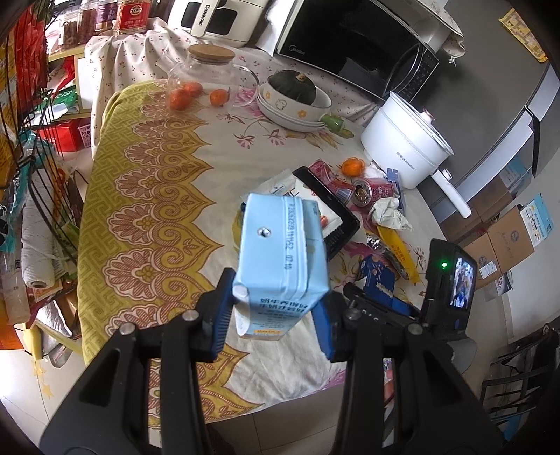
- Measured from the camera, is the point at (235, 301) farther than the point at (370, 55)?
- No
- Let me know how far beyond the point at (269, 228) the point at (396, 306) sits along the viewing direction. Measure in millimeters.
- Roughly 136 mm
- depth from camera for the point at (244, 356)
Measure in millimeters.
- Roughly 178 mm
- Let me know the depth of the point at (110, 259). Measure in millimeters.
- Roughly 174 mm
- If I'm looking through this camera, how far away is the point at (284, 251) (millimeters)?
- Roughly 90 mm
